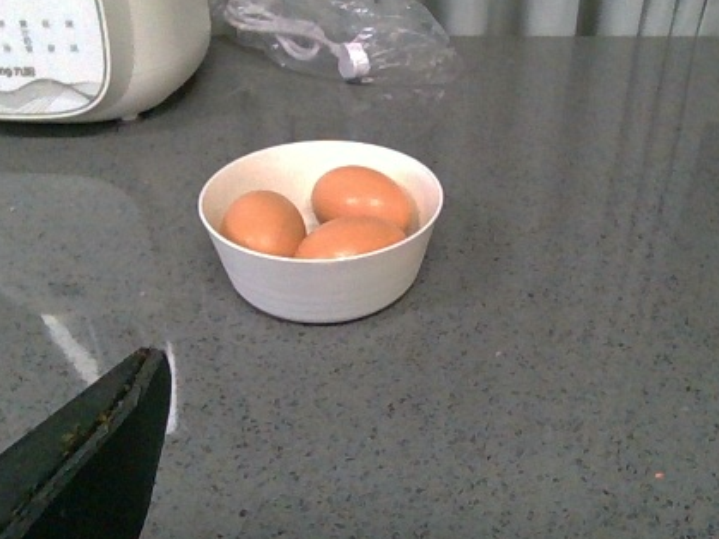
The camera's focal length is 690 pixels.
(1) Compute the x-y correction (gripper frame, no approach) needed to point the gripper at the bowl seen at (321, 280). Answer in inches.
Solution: left by 1.3 inches and down by 4.0 inches
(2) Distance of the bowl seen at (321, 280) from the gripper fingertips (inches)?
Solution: 7.7 inches
